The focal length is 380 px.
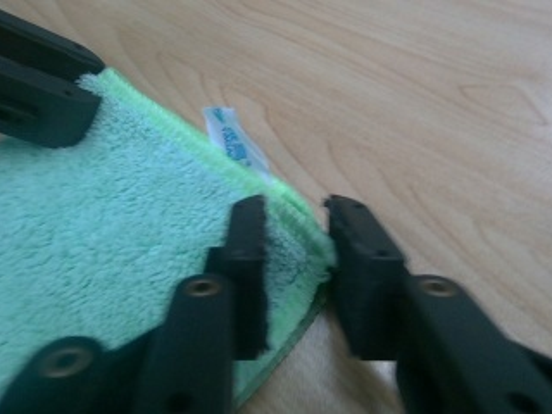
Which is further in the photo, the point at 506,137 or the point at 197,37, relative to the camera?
the point at 197,37

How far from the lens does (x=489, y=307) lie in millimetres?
101

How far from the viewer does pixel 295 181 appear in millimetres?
126

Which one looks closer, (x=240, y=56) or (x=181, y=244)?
(x=181, y=244)

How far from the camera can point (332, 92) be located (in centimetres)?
14.5

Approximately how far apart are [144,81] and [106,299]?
10.2 cm

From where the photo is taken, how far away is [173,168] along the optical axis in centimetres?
11.1

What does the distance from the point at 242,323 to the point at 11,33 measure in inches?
4.67

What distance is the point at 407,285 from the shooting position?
2.77 inches

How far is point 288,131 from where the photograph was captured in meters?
0.137

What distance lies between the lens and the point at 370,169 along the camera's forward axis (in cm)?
12.6

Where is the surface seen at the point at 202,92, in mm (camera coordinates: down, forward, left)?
(-47, 151, 30)

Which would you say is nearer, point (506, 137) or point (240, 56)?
point (506, 137)

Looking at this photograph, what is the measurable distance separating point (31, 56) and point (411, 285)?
0.131 m

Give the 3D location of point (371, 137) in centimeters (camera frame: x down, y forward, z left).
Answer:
(-2.5, 13.3, -3.4)

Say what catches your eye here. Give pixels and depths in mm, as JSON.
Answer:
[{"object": "towel", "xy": [71, 242], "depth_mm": 98}]

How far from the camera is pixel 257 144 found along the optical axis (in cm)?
13.5
